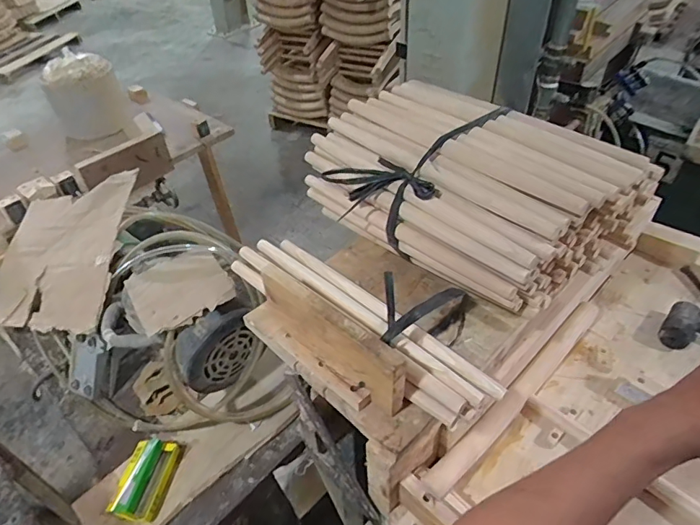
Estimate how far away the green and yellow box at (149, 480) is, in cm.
79.2
